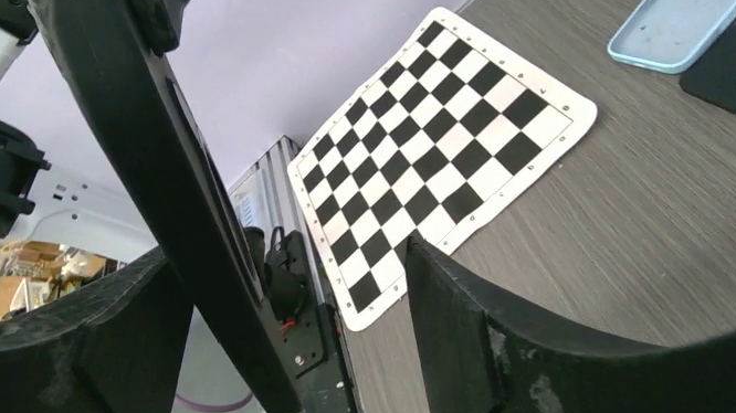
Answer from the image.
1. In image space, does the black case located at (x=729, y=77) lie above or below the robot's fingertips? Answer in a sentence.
In the photo, the black case located at (x=729, y=77) is above the robot's fingertips.
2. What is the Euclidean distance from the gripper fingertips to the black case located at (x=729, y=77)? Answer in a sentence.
That's about 16.0 inches.
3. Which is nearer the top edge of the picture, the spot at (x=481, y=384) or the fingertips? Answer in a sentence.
The fingertips are closer to the top edge than the spot at (x=481, y=384).
